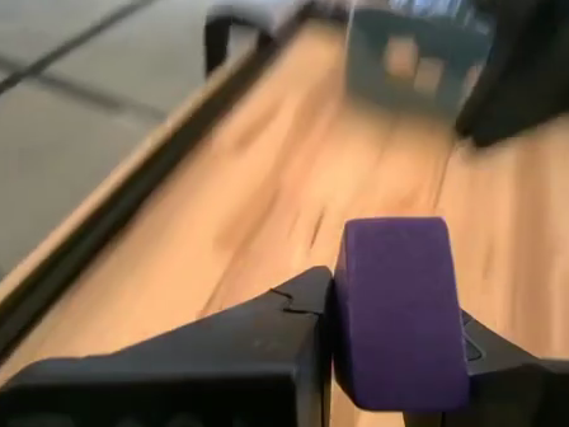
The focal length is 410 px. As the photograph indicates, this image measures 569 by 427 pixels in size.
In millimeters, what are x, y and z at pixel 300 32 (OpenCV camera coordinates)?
(24, -261, 594)

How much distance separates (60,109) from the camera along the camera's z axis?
172.8 cm

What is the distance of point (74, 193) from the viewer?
4.741ft

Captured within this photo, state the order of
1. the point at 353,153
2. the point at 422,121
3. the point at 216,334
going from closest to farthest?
1. the point at 216,334
2. the point at 353,153
3. the point at 422,121

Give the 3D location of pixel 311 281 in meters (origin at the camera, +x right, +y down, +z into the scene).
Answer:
(0.006, 0.015, 0.093)

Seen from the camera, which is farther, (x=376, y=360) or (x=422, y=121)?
(x=422, y=121)

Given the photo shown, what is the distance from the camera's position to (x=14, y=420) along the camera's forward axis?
3.8 centimetres

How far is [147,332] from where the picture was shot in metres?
0.295

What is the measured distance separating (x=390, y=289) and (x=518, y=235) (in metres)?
0.380

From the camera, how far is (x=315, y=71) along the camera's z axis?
1.745 feet

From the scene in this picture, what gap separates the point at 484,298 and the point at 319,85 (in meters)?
0.318

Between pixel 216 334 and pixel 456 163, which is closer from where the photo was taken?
pixel 216 334

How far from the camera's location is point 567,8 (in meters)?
0.192

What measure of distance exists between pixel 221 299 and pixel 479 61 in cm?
44.4

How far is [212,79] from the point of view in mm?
484

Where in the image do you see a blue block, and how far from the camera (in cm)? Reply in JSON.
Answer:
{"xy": [401, 308], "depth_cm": 6.3}

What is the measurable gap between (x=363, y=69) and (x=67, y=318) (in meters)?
0.361

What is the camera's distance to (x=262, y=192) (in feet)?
1.281
